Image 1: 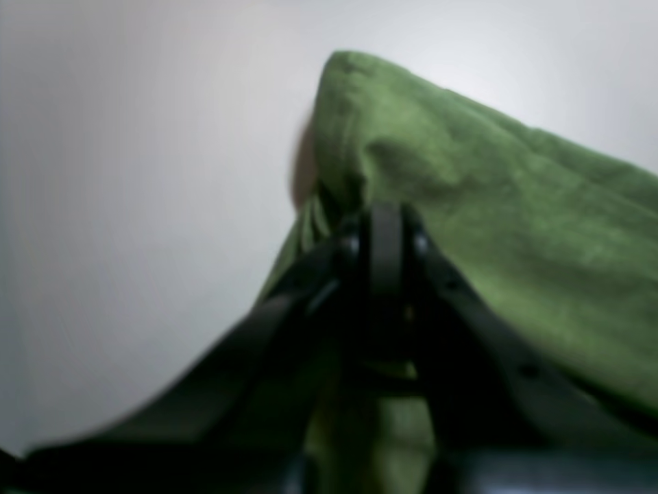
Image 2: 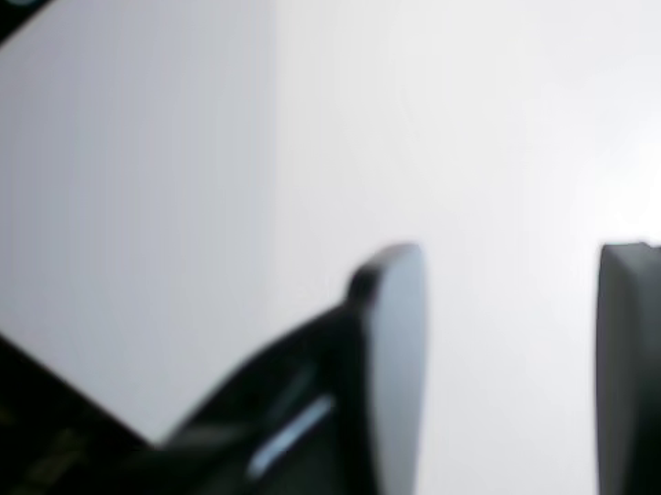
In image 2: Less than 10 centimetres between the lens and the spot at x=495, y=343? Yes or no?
no
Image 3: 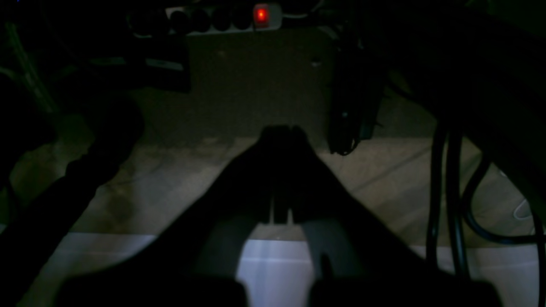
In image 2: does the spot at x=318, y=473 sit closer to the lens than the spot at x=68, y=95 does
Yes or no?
yes
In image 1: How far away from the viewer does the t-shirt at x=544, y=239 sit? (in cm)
12.7 centimetres
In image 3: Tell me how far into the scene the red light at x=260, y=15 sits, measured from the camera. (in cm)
44.3 centimetres
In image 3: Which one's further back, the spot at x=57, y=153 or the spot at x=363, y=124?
the spot at x=57, y=153
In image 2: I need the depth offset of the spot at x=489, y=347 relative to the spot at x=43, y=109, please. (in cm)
-6.4 centimetres
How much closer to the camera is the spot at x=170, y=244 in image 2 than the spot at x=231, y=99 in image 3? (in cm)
41.2 centimetres
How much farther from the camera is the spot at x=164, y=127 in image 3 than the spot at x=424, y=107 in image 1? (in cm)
62.7 centimetres
